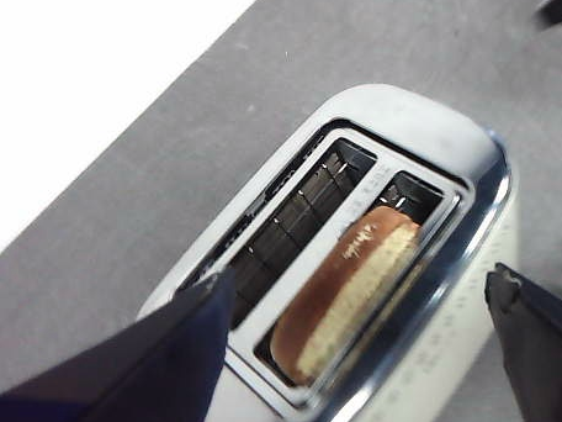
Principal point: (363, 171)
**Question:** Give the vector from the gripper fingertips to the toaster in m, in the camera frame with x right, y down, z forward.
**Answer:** (0.074, -0.042, 0.226)

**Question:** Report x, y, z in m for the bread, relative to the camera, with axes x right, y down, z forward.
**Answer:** (-0.019, 0.076, 0.314)

